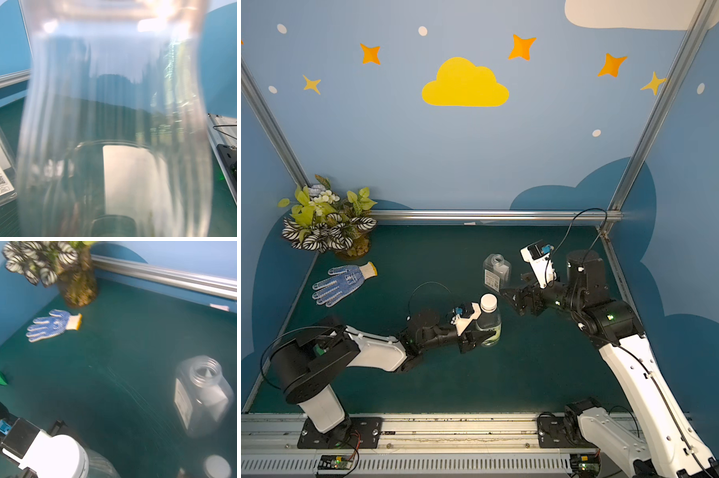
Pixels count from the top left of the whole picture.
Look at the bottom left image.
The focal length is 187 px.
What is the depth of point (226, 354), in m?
0.451
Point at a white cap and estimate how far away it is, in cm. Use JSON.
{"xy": [62, 464], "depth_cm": 14.7}
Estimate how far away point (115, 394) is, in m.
0.481
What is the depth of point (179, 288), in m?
0.582
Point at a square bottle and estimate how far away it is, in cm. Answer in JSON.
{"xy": [202, 395], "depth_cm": 27.0}
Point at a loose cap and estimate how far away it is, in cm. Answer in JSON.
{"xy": [217, 468], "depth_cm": 32.8}
